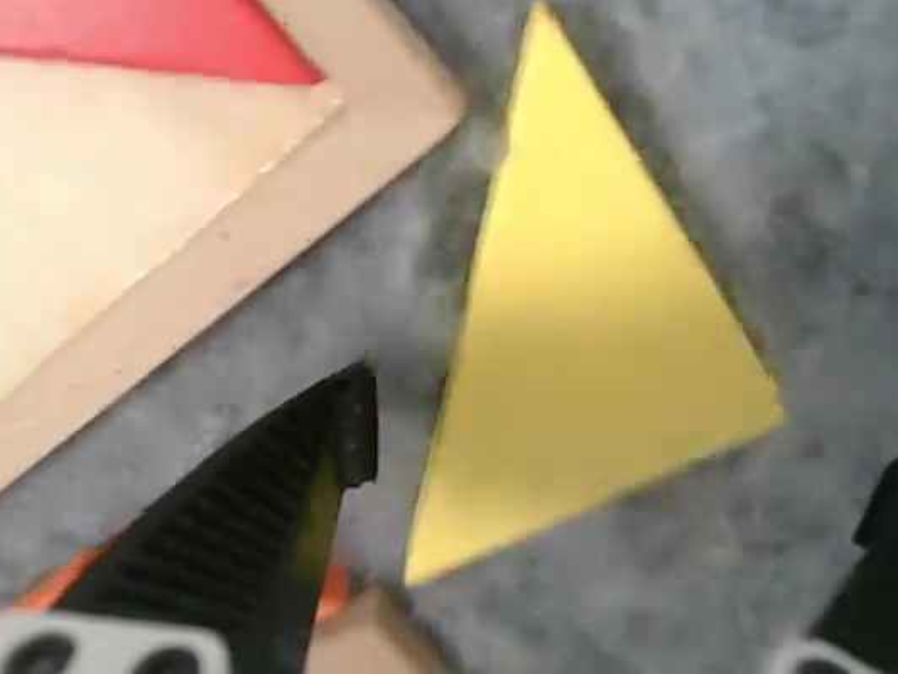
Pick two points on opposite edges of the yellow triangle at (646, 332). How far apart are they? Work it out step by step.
True span ≈ 4.1 cm
Edge pixels: (469, 292), (757, 358)
Span in pixels = sqrt((757 - 469)^2 + (358 - 292)^2) = 295 px
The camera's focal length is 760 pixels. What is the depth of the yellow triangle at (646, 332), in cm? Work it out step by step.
Distance = focal length * true span / span in pixels = 760 * 4.1 / 295 = 10.6 cm
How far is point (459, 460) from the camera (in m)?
0.114
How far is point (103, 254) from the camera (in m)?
0.109
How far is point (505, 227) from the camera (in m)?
0.099
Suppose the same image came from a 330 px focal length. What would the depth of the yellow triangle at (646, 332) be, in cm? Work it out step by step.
Distance = focal length * true span / span in pixels = 330 * 4.1 / 295 = 4.6 cm
